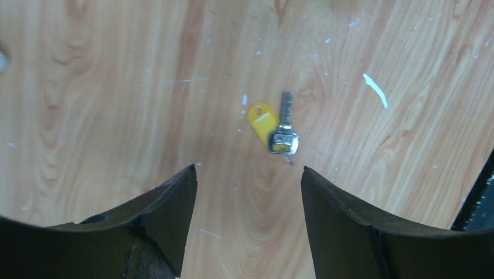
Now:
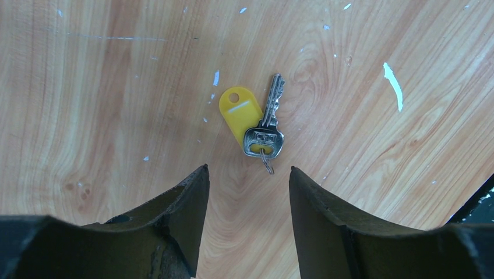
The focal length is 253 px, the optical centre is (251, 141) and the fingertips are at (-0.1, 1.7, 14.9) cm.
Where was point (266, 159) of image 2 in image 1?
[287, 156]
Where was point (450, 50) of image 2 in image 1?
[413, 58]
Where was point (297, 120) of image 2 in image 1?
[307, 123]
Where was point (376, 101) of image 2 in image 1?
[364, 102]
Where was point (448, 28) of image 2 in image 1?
[405, 43]
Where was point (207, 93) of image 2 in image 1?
[239, 111]
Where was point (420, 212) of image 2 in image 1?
[432, 196]
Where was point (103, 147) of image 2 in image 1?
[169, 158]
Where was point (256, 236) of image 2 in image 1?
[287, 228]
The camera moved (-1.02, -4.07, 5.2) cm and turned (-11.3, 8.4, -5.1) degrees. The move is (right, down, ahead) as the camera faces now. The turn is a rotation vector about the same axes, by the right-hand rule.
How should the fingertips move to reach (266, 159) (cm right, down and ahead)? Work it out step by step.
Match in image 1: (287, 156)
Lens distortion: small
Without the rotation = (287, 156) rotated by (11.3, -8.4, 5.1) degrees = (250, 107)
Disparity in y = 107 - 159 = -52 px
Pixels from centre = 107 - 141 = -34 px
Depth = (focal length * move down - pixels from centre * move ahead) / disparity = (253 * (-4.07) - (-34) * 5.2) / (-52) = (-1029.71 - (-176.8)) / (-52) = -852.91 / (-52) = 16.4 cm
Right of the camera = (x - centre x) * depth / focal length = (266 - 251) * 16.4 / 253 = 1.0 cm
Down from the camera = (y - centre y) * depth / focal length = (159 - 141) * 16.4 / 253 = 1.2 cm
Offset = (right, down, depth) - fingertips = (1.0, 1.2, 16.4) - (-0.1, 1.7, 14.9) = (1.1, -0.5, 1.5) cm
Between the fingers? maybe
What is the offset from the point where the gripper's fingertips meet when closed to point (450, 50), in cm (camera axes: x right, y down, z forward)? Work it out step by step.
Match in image 1: (413, 58)
Lens distortion: small
Without the rotation = (413, 58) rotated by (11.3, -8.4, 5.1) degrees = (384, 22)
Disparity in x = 384 - 450 = -66 px
Pixels from centre = 384 - 251 = 133 px
Depth = (focal length * move right - pixels from centre * move ahead) / disparity = (253 * (-1.02) - 133 * 5.2) / (-66) = (-258.06 - 691.6) / (-66) = -949.66 / (-66) = 14.4 cm
Right of the camera ~ 11.5 cm
Down from the camera ~ -5.3 cm
Offset = (right, down, depth) - fingertips = (11.5, -5.3, 14.4) - (-0.1, 1.7, 14.9) = (11.6, -7.0, -0.5) cm
Between the fingers? no
